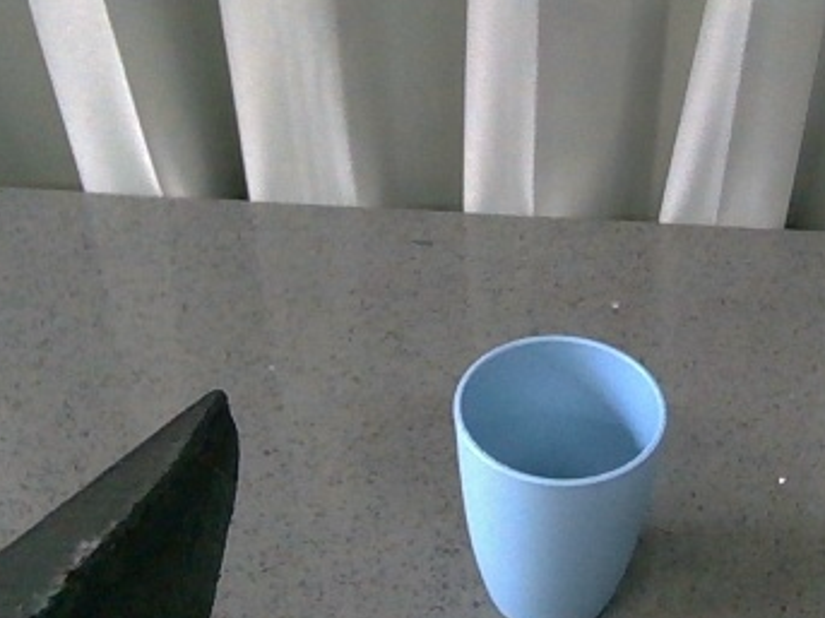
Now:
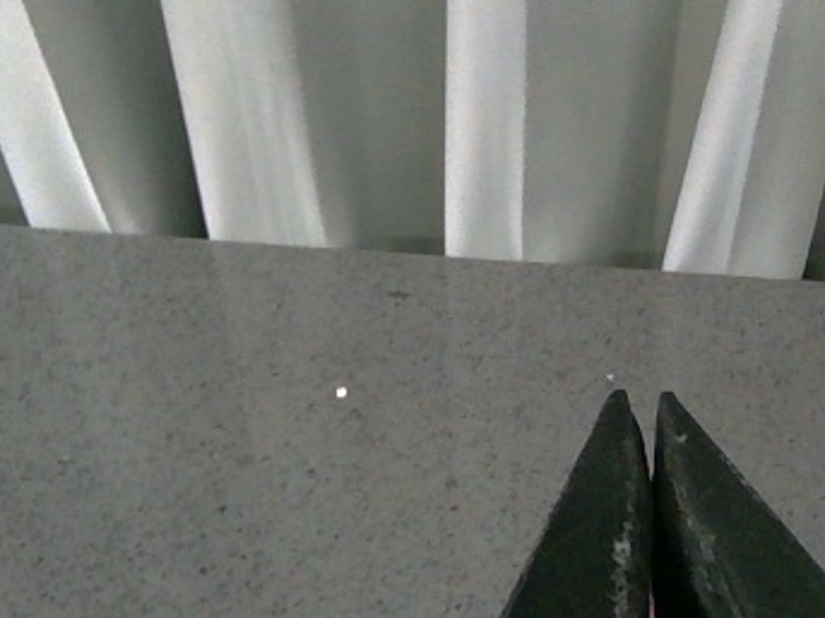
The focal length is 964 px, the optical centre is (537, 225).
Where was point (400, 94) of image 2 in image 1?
[424, 66]
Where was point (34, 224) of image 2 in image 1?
[92, 190]
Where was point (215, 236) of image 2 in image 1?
[256, 198]
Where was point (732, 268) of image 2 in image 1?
[721, 218]
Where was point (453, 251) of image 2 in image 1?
[471, 207]
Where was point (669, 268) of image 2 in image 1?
[665, 219]
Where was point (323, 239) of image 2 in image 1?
[354, 198]
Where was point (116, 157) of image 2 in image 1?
[170, 125]
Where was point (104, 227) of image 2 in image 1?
[156, 190]
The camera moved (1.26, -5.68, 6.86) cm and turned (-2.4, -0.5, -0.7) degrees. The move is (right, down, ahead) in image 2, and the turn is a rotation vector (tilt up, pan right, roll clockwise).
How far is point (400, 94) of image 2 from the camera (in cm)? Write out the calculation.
In image 1: (424, 66)
Lens distortion: small
Corrected for the turn = (424, 66) rotated by (2.4, 0.5, 0.7) degrees = (434, 23)
Shift in y = 23 - 94 = -71 px
Pixels from centre = 23 - 225 = -202 px
Depth = (focal length · move down - pixels from centre · move ahead) / shift = (964 · (-5.68) - (-202) · 6.86) / (-71) = (-5475.52 - (-1385.72)) / (-71) = -4089.8 / (-71) = 57.6 cm
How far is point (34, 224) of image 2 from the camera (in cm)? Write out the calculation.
In image 1: (92, 190)
Lens distortion: small
Corrected for the turn = (92, 190) rotated by (2.4, 0.5, 0.7) degrees = (102, 144)
Shift in y = 144 - 224 = -80 px
Pixels from centre = 144 - 225 = -81 px
Depth = (focal length · move down - pixels from centre · move ahead) / shift = (964 · (-5.68) - (-81) · 6.86) / (-80) = (-5475.52 - (-555.66)) / (-80) = -4919.86 / (-80) = 61.5 cm
